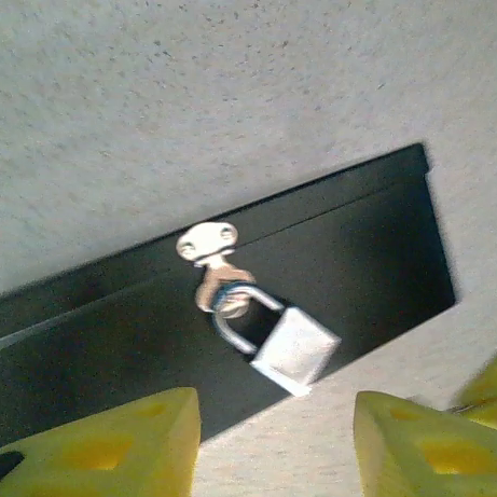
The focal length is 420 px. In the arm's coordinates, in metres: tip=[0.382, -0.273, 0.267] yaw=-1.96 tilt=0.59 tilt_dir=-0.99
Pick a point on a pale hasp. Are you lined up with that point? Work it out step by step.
Pale hasp: at (207, 244)
Going straight down, the gripper lands at: (161, 303)
Offset right in the image ~ 0.001 m
Offset up in the image ~ 0.040 m
Image right, in the arm's axes = (cos(yaw), sin(yaw)) = (cos(-1.96), sin(-1.96)) = (-0.379, -0.925)
Image up, in the arm's axes = (-sin(yaw), cos(yaw)) = (0.925, -0.379)
Move = offset right * image right + offset up * image up = 0.001 * (-0.379, -0.925) + 0.040 * (0.925, -0.379) = (0.037, -0.016) m
Target = tip + move = (0.382, -0.273) + (0.037, -0.016) = (0.419, -0.289) m
Length of the move = sqrt(0.037**2 + (-0.016)**2) = 0.040 m
Lined up (within 0.02 m)? 0.040 >= 0.02, so no
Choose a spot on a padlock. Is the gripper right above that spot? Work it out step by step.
Padlock: at (293, 347)
Going straight down, the gripper lands at: (161, 303)
Offset right in the image ~ 0.034 m
Offset up in the image ~ -0.001 m
Image right, in the arm's axes = (cos(yaw), sin(yaw)) = (cos(-1.96), sin(-1.96)) = (-0.379, -0.925)
Image up, in the arm's axes = (-sin(yaw), cos(yaw)) = (0.925, -0.379)
Move = offset right * image right + offset up * image up = 0.034 * (-0.379, -0.925) + (-0.001) * (0.925, -0.379) = (-0.014, -0.031) m
Target = tip + move = (0.382, -0.273) + (-0.014, -0.031) = (0.368, -0.304) m
Length of the move = sqrt((-0.014)**2 + (-0.031)**2) = 0.034 m
Lined up (within 0.02 m)? 0.034 >= 0.02, so no
